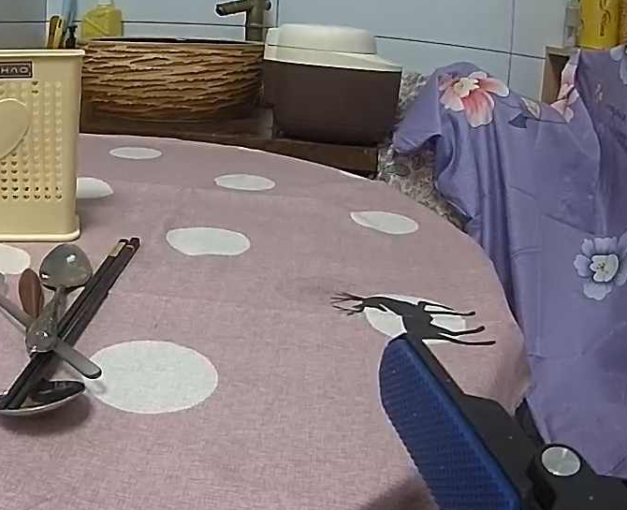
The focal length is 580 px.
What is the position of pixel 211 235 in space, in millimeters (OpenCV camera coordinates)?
(-89, -17, 495)

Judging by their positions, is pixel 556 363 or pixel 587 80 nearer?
pixel 556 363

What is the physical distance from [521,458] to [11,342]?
294 mm

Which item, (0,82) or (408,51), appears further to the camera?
(408,51)

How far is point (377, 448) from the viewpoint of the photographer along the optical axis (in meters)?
0.265

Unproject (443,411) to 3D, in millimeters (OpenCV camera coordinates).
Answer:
(23, 27, 95)

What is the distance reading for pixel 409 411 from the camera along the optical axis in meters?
0.107

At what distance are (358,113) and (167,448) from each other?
73.6 centimetres

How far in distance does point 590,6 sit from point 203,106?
2.899 ft

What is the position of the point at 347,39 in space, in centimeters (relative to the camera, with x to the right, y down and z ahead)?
(6.4, -32.7, 85.2)

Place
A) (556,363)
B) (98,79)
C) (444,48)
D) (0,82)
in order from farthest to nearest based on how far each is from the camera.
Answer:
(444,48) > (98,79) > (556,363) > (0,82)

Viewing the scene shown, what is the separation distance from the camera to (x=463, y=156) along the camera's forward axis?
0.889m

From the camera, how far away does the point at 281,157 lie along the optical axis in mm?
802

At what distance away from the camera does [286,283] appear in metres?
0.423

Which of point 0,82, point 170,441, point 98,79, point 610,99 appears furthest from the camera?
point 610,99

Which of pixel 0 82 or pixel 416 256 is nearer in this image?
pixel 0 82

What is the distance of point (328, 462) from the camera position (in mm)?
251

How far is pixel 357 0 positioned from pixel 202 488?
4.155 feet

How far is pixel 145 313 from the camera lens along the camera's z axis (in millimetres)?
353

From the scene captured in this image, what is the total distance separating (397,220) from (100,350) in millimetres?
362

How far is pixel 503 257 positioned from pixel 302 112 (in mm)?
395

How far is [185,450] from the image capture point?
0.245 meters

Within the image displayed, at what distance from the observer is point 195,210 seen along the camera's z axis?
0.556m
